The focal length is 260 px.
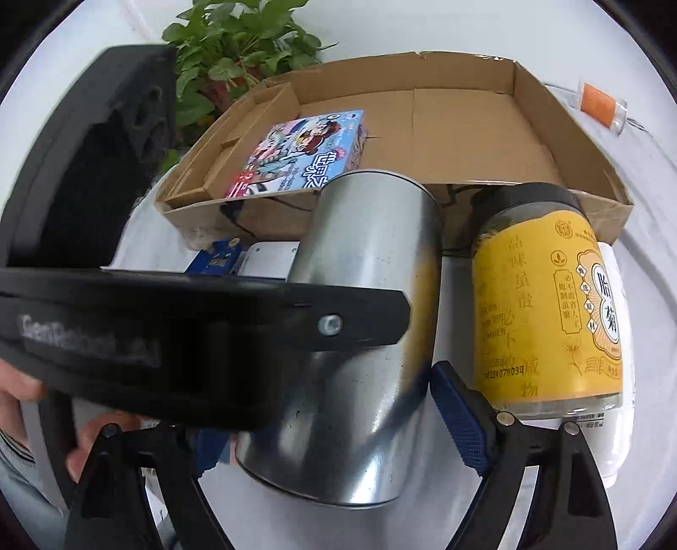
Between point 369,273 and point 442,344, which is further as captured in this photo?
point 442,344

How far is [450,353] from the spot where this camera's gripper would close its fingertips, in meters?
0.079

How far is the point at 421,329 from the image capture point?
102 mm

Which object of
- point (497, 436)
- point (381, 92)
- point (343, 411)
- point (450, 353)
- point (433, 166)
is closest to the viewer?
point (497, 436)

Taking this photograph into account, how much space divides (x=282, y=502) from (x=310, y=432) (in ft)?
0.415

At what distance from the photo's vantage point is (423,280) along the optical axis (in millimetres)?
109

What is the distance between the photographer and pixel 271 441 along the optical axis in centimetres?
8.3

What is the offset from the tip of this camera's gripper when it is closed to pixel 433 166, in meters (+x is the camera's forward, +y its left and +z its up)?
(0.119, -0.101, 0.170)

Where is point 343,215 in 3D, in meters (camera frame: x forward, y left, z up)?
(0.117, -0.002, 0.034)

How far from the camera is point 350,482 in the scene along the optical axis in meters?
0.074

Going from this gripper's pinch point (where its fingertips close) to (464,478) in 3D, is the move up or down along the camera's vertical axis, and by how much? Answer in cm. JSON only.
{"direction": "down", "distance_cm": 8.5}

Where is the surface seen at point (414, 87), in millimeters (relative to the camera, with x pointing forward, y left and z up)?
(343, -131, 357)

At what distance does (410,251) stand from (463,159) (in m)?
0.212

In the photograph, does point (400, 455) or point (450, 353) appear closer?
point (400, 455)

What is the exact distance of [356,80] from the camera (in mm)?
356

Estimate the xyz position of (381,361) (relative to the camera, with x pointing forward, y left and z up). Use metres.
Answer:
(0.091, -0.015, -0.027)

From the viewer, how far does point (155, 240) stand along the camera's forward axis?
0.350 metres

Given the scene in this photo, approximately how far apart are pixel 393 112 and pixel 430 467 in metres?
0.424

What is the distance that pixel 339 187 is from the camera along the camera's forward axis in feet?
0.418

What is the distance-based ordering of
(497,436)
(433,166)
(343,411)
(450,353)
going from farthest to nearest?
1. (433,166)
2. (450,353)
3. (343,411)
4. (497,436)

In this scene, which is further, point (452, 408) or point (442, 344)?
point (442, 344)

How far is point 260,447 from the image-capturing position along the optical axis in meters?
0.083

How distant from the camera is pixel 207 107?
385 mm

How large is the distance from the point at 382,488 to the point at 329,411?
3.9 cm

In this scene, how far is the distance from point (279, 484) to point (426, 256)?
0.115 meters

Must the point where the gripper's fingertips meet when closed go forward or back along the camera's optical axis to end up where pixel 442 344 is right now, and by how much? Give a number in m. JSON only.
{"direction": "forward", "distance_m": 0.035}

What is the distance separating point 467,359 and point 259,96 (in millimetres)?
502
